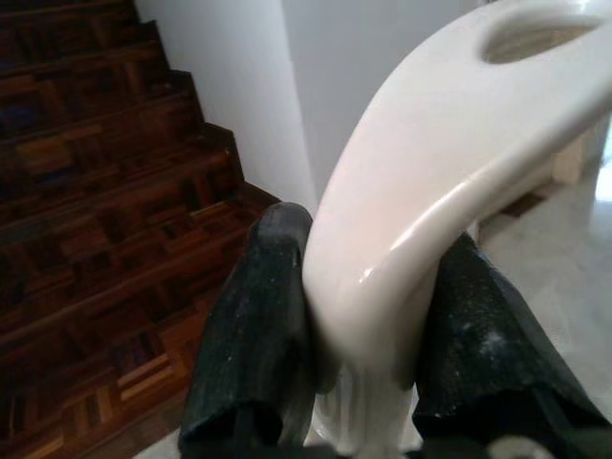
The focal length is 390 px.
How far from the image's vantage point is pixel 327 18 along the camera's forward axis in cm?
79.3

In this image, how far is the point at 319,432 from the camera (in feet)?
0.258

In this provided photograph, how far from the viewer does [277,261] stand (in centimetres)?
6.3

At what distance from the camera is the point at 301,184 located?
3.011 feet

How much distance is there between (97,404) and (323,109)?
2.691ft

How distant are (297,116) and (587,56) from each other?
787 mm

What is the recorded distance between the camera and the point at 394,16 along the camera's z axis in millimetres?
866

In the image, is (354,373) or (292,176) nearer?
(354,373)

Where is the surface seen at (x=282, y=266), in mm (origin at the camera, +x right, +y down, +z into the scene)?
(-4, 7, 63)

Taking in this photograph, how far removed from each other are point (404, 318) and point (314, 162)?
824 millimetres

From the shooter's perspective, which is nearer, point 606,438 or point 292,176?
point 606,438

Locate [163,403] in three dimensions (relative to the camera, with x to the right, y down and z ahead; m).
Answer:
(-0.305, 0.389, 0.835)

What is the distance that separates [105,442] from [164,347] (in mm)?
225

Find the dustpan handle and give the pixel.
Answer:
(430, 191)

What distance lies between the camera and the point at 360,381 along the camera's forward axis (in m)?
0.064

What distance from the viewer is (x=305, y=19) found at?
0.771 metres

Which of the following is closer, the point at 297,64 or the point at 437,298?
the point at 437,298

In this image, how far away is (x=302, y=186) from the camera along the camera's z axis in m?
0.918
